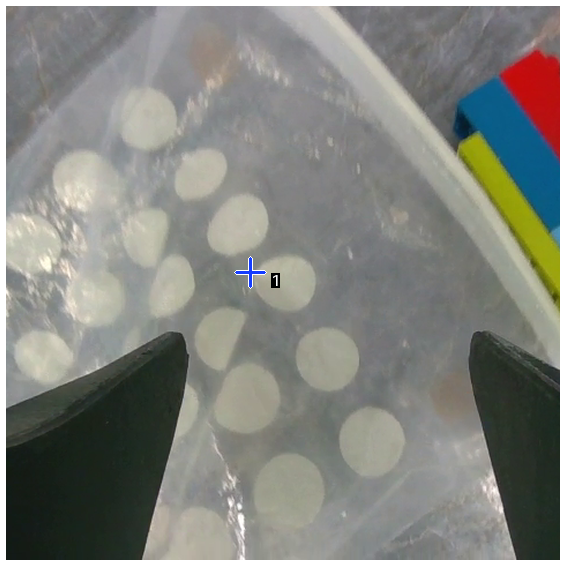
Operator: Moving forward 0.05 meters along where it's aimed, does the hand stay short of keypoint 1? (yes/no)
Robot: Yes
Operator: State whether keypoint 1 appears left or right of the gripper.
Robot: left
